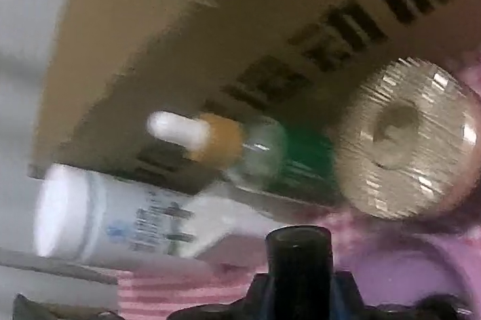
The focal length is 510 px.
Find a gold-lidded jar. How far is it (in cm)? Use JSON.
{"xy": [413, 144], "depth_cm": 15.8}
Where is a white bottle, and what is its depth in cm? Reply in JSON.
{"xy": [93, 217], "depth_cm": 23.7}
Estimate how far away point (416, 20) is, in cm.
17.4
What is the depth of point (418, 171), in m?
0.155
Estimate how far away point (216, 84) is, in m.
0.200
